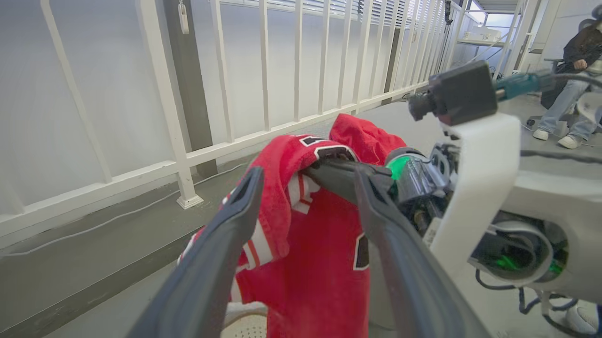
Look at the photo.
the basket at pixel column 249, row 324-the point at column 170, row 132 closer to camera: The basket at pixel column 249, row 324.
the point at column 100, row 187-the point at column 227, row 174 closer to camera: The point at column 100, row 187.
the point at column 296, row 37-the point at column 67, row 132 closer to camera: The point at column 67, row 132.
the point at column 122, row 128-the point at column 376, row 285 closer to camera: The point at column 376, row 285.
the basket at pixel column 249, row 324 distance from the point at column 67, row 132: 80.6cm.
